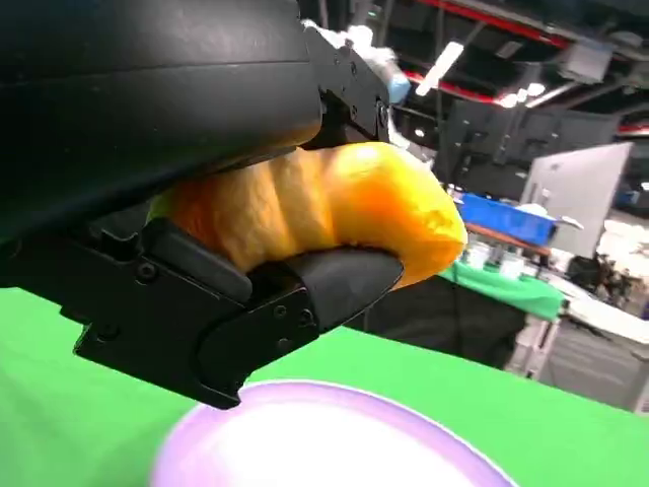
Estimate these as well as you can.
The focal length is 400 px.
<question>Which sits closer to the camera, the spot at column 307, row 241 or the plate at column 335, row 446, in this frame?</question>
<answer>spot at column 307, row 241</answer>
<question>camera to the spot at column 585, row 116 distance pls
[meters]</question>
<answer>1.991</answer>
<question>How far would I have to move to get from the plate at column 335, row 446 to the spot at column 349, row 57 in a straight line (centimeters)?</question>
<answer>21.9</answer>
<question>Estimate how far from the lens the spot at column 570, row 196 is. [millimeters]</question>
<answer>1310</answer>
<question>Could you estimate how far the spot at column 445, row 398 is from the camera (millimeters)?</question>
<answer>383</answer>
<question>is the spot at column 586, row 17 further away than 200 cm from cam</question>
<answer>Yep</answer>
